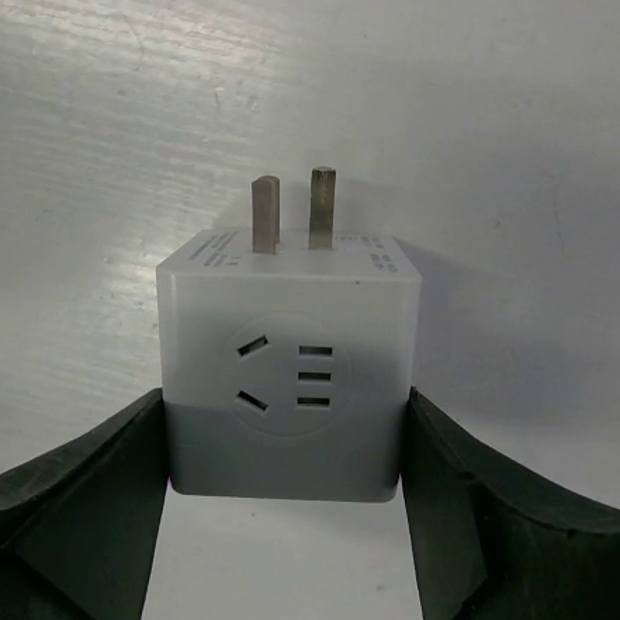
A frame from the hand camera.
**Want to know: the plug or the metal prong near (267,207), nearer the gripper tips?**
the plug

